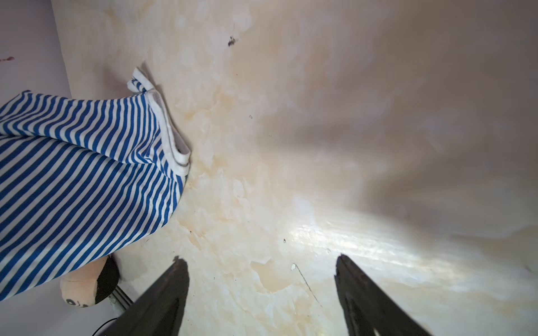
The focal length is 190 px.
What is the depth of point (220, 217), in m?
0.199
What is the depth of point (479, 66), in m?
0.081
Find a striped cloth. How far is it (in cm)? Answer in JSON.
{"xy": [94, 159], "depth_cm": 24.5}
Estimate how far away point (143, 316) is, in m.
0.062
